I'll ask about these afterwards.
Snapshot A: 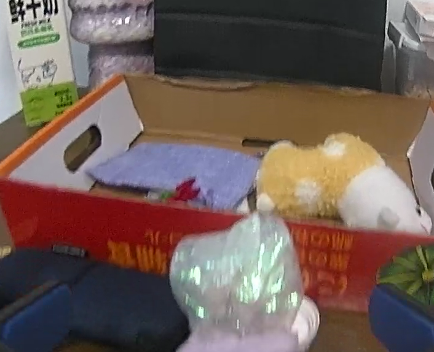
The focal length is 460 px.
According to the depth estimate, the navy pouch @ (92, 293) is 24.2 cm from the camera.
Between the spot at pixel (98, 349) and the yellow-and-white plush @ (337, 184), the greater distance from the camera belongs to the yellow-and-white plush @ (337, 184).
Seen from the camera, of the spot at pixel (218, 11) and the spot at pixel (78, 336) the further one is the spot at pixel (218, 11).
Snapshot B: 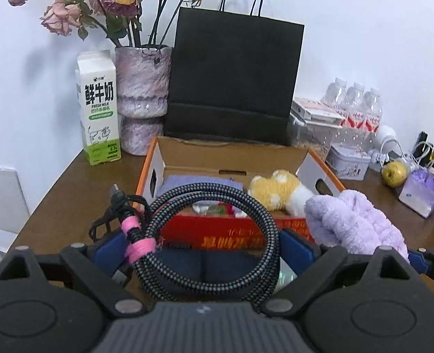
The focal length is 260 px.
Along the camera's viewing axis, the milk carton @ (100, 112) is 45.7 cm out.
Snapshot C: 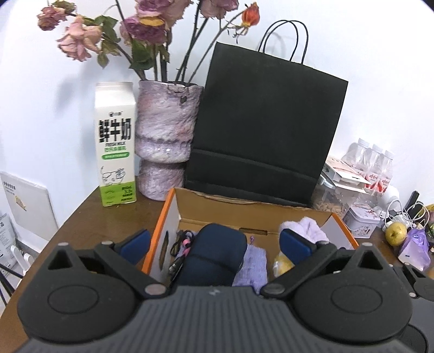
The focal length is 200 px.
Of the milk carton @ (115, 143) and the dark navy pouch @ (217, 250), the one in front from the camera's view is the dark navy pouch.
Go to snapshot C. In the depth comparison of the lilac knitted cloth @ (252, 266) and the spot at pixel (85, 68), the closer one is the lilac knitted cloth @ (252, 266).
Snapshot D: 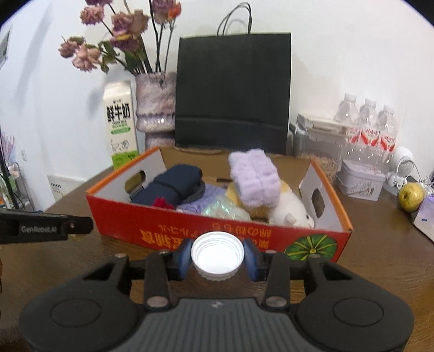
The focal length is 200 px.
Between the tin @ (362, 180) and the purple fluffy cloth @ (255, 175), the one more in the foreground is the purple fluffy cloth.
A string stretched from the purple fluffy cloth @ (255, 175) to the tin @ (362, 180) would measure 28.6 cm.
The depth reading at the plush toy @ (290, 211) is 24.7 cm.
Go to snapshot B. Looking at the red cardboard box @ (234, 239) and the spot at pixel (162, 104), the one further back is the spot at pixel (162, 104).
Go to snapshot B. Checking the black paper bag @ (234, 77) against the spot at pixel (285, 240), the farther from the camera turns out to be the black paper bag @ (234, 77).
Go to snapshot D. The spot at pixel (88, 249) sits 23.7 cm from the camera.
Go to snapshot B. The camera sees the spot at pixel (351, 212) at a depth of 17.1 cm.
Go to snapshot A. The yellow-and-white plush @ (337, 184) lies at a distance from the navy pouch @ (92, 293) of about 19.1 cm.
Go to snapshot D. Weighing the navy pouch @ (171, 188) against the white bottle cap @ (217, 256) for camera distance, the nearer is the white bottle cap.
